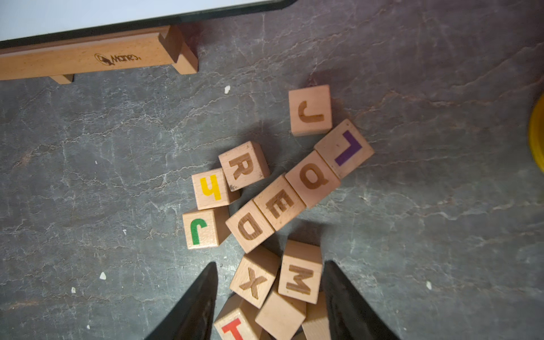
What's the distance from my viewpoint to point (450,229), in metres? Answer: 0.150 metres
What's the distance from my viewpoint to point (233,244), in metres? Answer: 0.186 metres
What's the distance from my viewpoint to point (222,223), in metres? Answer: 0.170 metres
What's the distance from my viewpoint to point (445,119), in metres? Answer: 0.148 metres
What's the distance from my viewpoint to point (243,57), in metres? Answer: 0.178 metres
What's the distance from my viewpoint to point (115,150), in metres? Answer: 0.209 metres
